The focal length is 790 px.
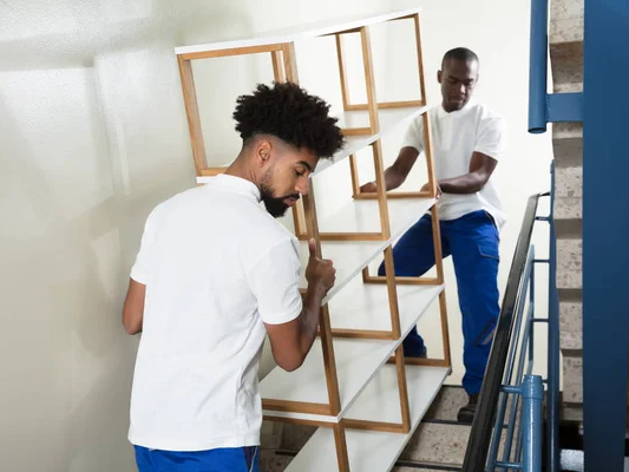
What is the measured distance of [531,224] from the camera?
2740 mm

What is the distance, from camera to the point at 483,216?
367 centimetres

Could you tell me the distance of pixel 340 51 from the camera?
11.3 ft

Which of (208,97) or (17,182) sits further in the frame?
(208,97)

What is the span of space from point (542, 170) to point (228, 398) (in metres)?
3.98

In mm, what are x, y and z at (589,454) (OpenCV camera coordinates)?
(906, 721, 2625)

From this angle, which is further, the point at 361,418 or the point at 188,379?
the point at 361,418

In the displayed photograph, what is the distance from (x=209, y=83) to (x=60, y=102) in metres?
0.87

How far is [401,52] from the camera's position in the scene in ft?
17.1

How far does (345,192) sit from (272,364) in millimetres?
1257

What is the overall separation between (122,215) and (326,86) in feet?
6.28

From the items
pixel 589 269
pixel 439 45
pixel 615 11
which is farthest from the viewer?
pixel 439 45

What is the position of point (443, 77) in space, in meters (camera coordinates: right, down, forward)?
(0.61, -0.76, 3.80)

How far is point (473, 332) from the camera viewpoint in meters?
3.57

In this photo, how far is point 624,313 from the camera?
221cm

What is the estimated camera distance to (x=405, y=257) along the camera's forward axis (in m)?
3.82

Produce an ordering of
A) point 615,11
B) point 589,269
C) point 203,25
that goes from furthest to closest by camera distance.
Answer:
point 203,25 → point 589,269 → point 615,11

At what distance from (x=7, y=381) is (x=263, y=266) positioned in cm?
69

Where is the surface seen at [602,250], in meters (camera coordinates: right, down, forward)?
(0.76, 0.04, 2.11)

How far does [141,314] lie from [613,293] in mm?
1287

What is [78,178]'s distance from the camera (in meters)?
2.11

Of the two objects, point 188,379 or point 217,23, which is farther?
point 217,23

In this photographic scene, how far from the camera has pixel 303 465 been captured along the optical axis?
269 centimetres
